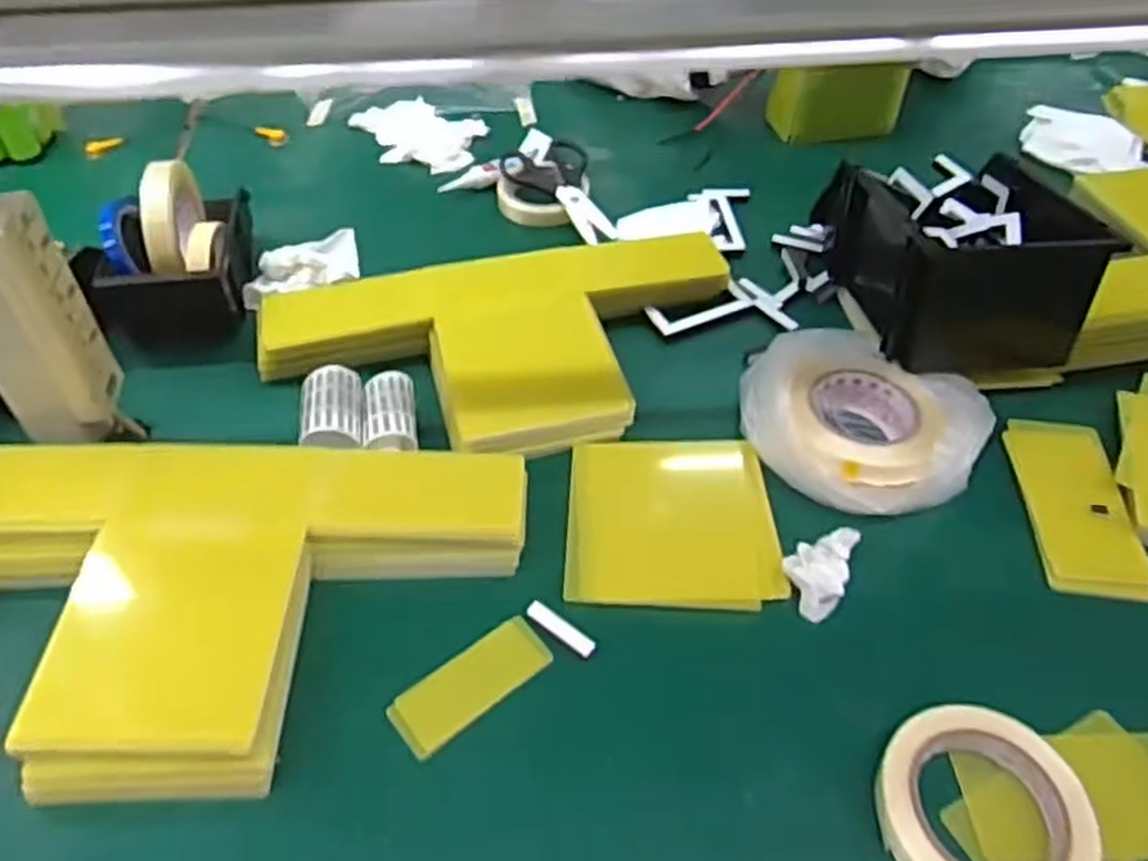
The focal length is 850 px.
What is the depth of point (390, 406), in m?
0.67
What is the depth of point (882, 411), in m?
0.64
